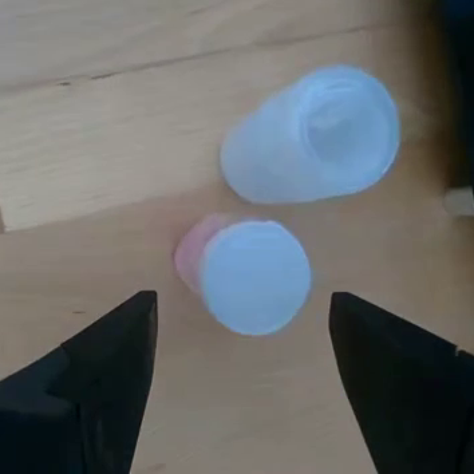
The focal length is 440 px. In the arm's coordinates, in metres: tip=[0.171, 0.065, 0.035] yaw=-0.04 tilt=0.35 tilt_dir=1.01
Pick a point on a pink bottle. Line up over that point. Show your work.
Pink bottle: pixel (241, 272)
Going straight down, the gripper lands at: (251, 304)
Offset right in the picture ≈ -0.004 m
Offset up in the picture ≈ 0.010 m
Picture right, in the arm's axes = (cos(yaw), sin(yaw)) = (cos(-0.04), sin(-0.04)) = (0.999, -0.040)
Picture up, in the arm's axes = (-sin(yaw), cos(yaw)) = (0.040, 0.999)
Move = offset right · picture right + offset up · picture up = -0.004 · (0.999, -0.040) + 0.010 · (0.040, 0.999) = (-0.004, 0.010) m
New position = tip + move = (0.171, 0.065) + (-0.004, 0.010) = (0.167, 0.075) m
Length of the move = √((-0.004)² + 0.010²) = 0.011 m
Lined up before moving (within 0.02 m)? 0.011 < 0.02, so yes
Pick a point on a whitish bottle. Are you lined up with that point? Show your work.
Whitish bottle: pixel (318, 133)
Going straight down, the gripper lands at: (251, 304)
Offset right in the picture ≈ 0.014 m
Offset up in the picture ≈ 0.043 m
Picture right, in the arm's axes = (cos(yaw), sin(yaw)) = (cos(-0.04), sin(-0.04)) = (0.999, -0.040)
Picture up, in the arm's axes = (-sin(yaw), cos(yaw)) = (0.040, 0.999)
Move = offset right · picture right + offset up · picture up = 0.014 · (0.999, -0.040) + 0.043 · (0.040, 0.999) = (0.016, 0.042) m
New position = tip + move = (0.171, 0.065) + (0.016, 0.042) = (0.187, 0.107) m
Length of the move = √(0.016² + 0.042²) = 0.045 m
Lined up (within 0.02 m)? 0.045 ≥ 0.02, so no
